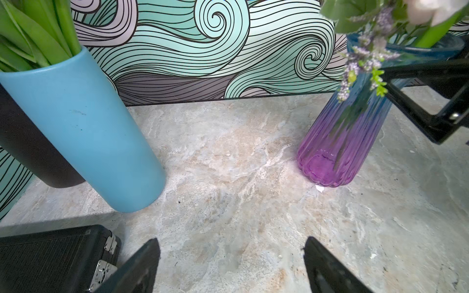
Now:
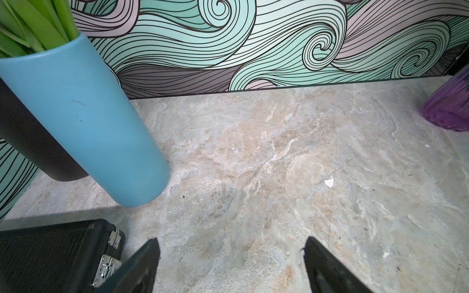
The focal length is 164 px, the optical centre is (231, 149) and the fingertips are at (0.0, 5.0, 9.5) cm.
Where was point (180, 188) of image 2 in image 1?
[176, 193]
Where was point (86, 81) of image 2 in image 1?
[87, 93]
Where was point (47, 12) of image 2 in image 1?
[53, 30]
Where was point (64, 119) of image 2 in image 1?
[65, 128]
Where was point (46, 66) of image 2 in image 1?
[50, 79]
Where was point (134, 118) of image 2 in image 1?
[132, 126]
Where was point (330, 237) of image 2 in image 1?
[321, 240]
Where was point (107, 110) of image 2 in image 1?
[106, 119]
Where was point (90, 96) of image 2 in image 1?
[91, 107]
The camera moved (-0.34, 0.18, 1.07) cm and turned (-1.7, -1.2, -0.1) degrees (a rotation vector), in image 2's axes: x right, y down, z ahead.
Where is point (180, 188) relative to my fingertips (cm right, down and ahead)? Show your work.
Same point in image 1: (176, 193)
Lens distortion: small
Corrected for the turn = (176, 193) rotated by (1.7, 1.2, 0.1) degrees = (180, 187)
Parallax in y = 187 − 188 = -1 px, too small to triangulate
Depth by eye ≈ 30.4 cm
Right of the camera ≈ -9.4 cm
Down from the camera ≈ 6.7 cm
Offset = (right, down, depth) − fingertips = (-9.4, 6.7, 30.4) − (0.0, 5.0, 9.5) = (-9.4, 1.7, 20.9) cm
Would the fingertips close on that exact spot? no
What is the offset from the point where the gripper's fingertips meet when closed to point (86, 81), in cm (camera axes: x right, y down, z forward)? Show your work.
Same point in image 1: (87, 93)
Lens distortion: small
Corrected for the turn = (87, 93) rotated by (1.7, 1.2, 0.1) degrees = (92, 88)
Parallax in y = 88 − 81 = 7 px, too small to triangulate
Depth by eye ≈ 15.1 cm
Right of the camera ≈ -13.4 cm
Down from the camera ≈ -5.9 cm
Offset = (right, down, depth) − fingertips = (-13.4, -5.9, 15.1) − (0.0, 5.0, 9.5) = (-13.4, -10.9, 5.6) cm
Would the fingertips close on that exact spot? no
